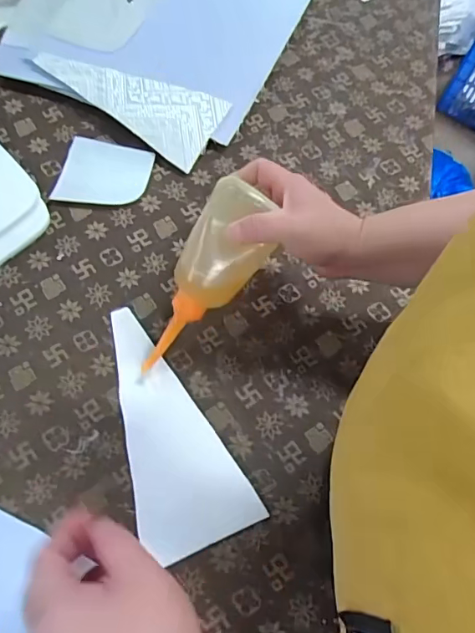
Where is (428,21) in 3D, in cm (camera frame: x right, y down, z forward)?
(25.8, -39.8, 63.4)

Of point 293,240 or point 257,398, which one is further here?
point 257,398

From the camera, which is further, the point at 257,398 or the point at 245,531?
the point at 257,398

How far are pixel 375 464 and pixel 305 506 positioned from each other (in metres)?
0.239

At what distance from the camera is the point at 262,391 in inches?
17.44

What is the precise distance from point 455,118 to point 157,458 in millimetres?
1618

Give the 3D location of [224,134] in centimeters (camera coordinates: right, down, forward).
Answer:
(-1.5, -21.1, 54.6)

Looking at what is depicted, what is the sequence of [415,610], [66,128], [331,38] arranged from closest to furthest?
[415,610]
[66,128]
[331,38]

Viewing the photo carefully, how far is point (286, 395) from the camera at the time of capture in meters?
0.443

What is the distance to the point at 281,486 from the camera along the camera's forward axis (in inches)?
16.14

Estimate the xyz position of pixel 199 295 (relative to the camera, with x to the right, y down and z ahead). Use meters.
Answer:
(-0.033, -0.018, 0.406)

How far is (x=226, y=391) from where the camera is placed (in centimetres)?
44.2

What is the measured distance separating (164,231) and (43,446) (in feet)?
0.797

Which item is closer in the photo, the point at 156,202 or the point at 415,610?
the point at 415,610

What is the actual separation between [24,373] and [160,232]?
194 mm

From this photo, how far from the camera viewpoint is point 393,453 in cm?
18.1

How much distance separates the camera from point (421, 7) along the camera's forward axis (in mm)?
642

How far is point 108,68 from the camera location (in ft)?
1.808

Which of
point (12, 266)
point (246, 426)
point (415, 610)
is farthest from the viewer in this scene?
point (12, 266)

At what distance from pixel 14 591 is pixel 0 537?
0.043 meters

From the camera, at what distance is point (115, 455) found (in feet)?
1.357

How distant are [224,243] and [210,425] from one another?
0.166 meters

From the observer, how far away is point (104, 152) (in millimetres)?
533
